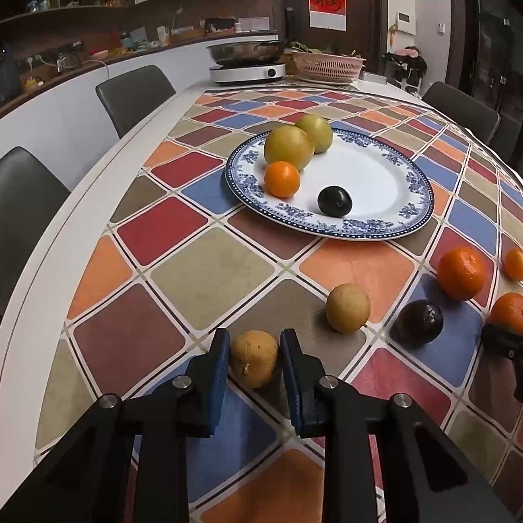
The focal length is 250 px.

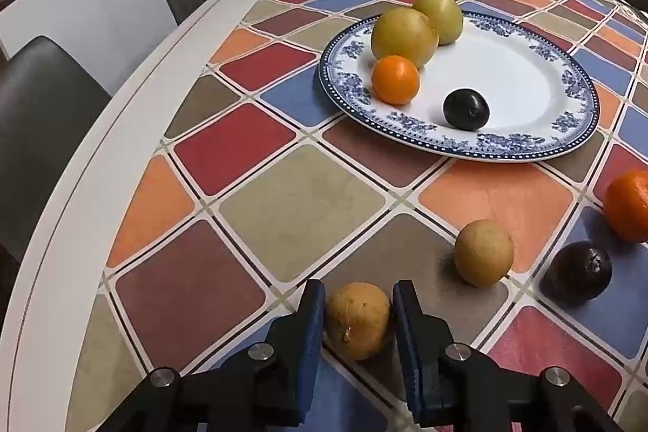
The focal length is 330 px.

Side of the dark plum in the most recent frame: right.
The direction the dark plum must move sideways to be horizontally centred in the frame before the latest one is left.
